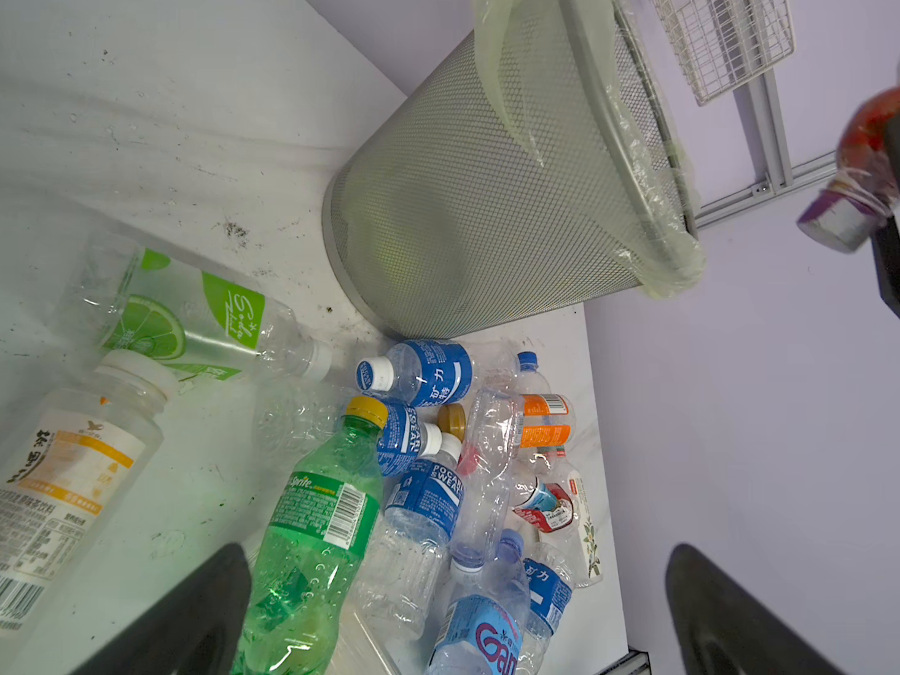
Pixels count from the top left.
Is the light blue label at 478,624 or the green soda bottle located closer to the gripper's fingertips?
The green soda bottle.
From the gripper's fingertips, is the yellow cap at 363,406 at most 300mm away in a straight line? (Y/N)
Y.
